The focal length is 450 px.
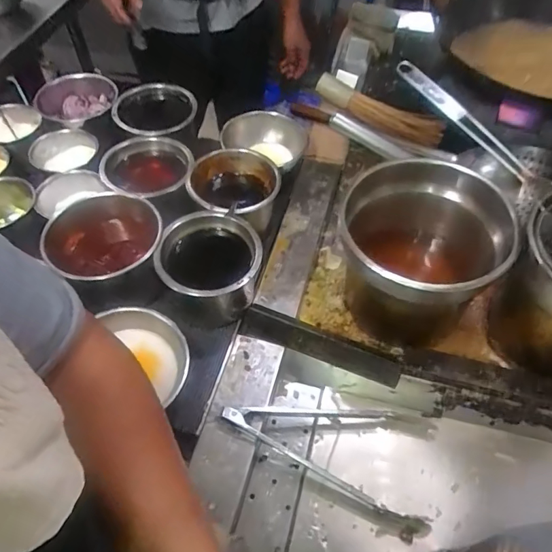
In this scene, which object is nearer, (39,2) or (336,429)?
(336,429)

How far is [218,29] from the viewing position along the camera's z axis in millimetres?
1294

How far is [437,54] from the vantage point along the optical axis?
1.040m

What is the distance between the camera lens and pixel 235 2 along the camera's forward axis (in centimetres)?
121.1

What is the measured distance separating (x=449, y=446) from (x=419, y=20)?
4.235ft

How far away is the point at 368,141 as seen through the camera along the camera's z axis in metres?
0.886

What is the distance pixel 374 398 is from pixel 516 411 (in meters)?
0.201

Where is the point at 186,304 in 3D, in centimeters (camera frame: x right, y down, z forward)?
(-14.9, 4.8, 75.4)

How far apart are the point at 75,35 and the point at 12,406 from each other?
1.459 m

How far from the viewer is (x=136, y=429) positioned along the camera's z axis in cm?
35.4

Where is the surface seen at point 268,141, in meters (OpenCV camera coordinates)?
(-0.015, -0.291, 0.975)

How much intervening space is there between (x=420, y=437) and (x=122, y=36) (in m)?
1.285

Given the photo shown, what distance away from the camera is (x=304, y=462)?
23.30 inches

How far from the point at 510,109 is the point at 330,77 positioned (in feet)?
1.299

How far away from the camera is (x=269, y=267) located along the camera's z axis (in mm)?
796

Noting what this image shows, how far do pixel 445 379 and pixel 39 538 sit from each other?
1.915 ft

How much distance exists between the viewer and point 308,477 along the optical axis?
60.7cm

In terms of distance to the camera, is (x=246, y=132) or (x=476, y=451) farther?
(x=246, y=132)

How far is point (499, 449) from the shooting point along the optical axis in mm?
629

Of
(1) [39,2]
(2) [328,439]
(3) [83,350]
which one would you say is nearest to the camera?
(3) [83,350]

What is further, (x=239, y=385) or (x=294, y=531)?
(x=239, y=385)

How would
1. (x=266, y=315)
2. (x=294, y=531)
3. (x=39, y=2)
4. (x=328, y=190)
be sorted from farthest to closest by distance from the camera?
(x=39, y=2)
(x=328, y=190)
(x=266, y=315)
(x=294, y=531)

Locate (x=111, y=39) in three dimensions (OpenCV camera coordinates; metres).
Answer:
(-0.477, -0.683, 1.308)
